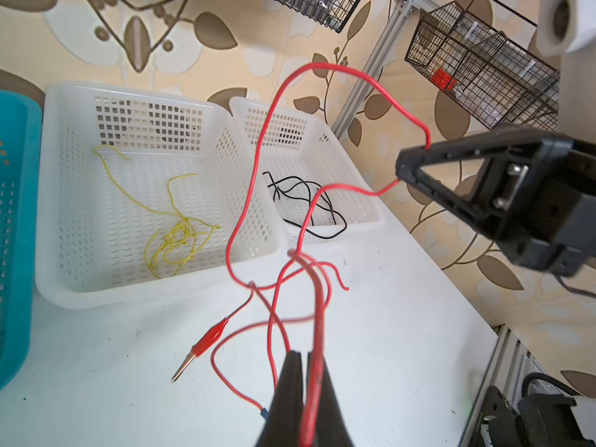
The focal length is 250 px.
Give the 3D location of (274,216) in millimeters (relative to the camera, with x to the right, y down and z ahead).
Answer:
(-35, -10, 379)

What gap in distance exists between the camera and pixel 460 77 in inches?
20.19

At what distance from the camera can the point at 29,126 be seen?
30.8cm

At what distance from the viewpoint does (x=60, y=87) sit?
36.2 centimetres

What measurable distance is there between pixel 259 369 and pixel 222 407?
0.200 ft

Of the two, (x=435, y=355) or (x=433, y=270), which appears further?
(x=433, y=270)

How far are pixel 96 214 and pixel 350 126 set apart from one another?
73.7cm

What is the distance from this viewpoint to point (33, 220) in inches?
9.89

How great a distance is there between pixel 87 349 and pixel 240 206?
0.863ft

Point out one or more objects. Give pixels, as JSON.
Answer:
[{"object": "red cables", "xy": [213, 360]}]

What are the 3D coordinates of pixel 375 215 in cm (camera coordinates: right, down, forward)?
(16.4, -1.5, 51.9)

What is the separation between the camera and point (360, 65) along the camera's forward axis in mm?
713

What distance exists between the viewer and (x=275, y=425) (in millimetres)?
61

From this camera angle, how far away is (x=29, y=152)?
290 millimetres

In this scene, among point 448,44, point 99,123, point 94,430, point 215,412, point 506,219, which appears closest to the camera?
point 506,219

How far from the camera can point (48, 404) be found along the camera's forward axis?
0.843 ft

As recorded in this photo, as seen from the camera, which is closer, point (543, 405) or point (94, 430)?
point (94, 430)

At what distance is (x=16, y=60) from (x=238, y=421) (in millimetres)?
519
